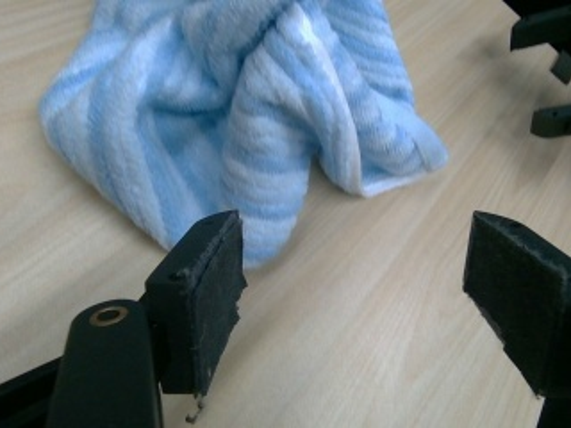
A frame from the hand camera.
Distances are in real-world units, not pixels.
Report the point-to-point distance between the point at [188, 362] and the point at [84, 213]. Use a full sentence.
The point at [84, 213] lies at a distance from the point at [188, 362] of about 109 mm.

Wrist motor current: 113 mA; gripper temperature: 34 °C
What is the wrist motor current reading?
113 mA

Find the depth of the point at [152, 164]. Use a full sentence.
The distance from the camera to the point at [152, 164] comes out to 151 mm.

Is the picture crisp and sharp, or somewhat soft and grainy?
Somewhat soft and grainy

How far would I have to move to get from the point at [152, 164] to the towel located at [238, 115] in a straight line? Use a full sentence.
As the crow flies, the point at [152, 164] to the towel located at [238, 115] is 42 mm.

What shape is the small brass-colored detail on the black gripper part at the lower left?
A round ring

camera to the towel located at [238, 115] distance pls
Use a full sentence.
In this image, the depth of the towel located at [238, 115] is roughly 131 mm.

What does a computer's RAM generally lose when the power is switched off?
It loses the data it was temporarily storing.

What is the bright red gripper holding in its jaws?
The gripper is black, and its jaws are empty.

